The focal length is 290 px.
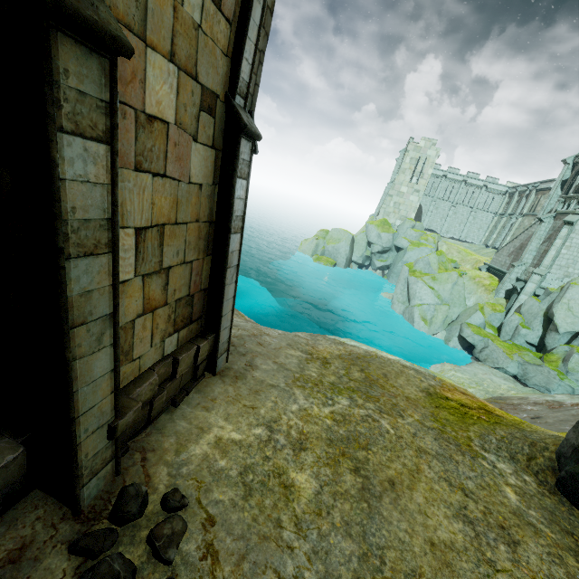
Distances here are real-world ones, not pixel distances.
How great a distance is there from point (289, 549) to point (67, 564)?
293cm

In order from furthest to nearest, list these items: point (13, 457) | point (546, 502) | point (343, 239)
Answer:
point (343, 239) → point (546, 502) → point (13, 457)

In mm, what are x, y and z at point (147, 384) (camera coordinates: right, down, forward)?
(-2464, 1646, 5039)

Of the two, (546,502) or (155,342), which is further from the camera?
(546,502)

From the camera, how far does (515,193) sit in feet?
164

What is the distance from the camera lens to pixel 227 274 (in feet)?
22.1

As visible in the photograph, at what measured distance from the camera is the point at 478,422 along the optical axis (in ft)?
27.8

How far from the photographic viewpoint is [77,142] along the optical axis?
110 inches

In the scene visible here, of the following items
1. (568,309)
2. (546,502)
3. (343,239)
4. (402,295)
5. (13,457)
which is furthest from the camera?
(343,239)

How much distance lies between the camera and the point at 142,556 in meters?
3.79

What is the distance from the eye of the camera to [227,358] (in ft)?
26.1

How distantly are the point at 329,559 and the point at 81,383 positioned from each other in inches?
177

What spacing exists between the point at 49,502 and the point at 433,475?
710cm

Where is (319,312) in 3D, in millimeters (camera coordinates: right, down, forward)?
(3517, 2677, 33594)

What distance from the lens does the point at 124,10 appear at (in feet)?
10.8

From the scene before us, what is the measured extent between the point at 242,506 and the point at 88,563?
208 centimetres

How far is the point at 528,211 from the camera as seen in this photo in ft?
146

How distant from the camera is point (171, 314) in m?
5.64

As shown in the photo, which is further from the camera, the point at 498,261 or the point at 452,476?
the point at 498,261

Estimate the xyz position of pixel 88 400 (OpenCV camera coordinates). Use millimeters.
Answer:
(-2553, 1406, 3672)

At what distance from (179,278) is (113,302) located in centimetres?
196

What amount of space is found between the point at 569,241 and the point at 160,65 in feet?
104

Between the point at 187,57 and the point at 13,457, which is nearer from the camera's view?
the point at 13,457
